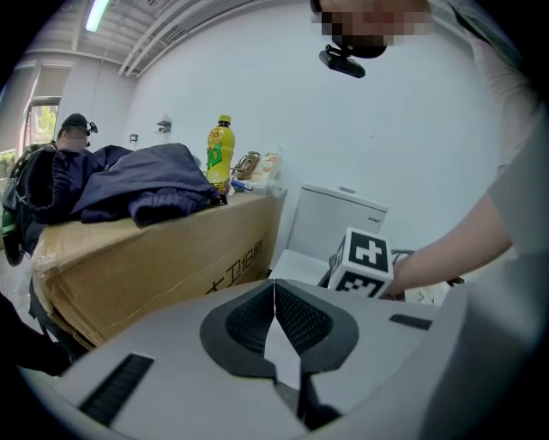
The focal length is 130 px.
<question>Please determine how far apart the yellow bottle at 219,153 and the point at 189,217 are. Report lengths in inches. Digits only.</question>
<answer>6.9</answer>
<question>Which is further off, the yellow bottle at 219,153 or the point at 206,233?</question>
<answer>yellow bottle at 219,153</answer>
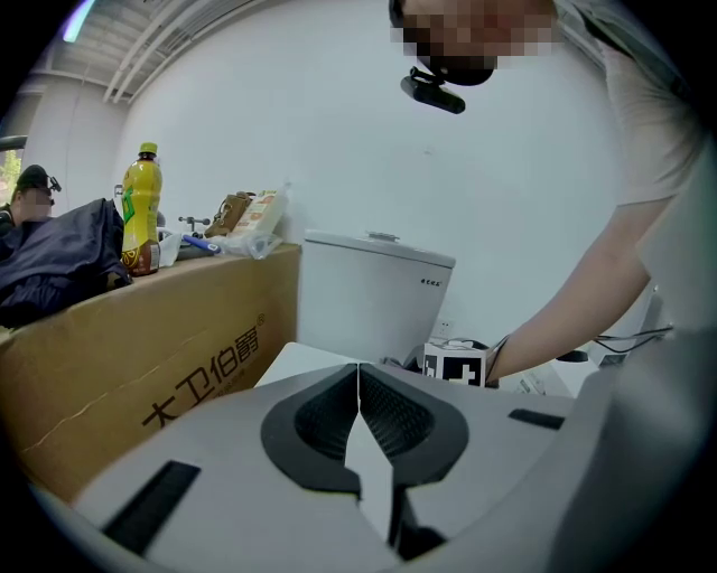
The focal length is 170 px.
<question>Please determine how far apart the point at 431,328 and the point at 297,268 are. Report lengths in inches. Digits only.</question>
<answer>19.5</answer>
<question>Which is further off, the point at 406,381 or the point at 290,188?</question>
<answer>point at 290,188</answer>
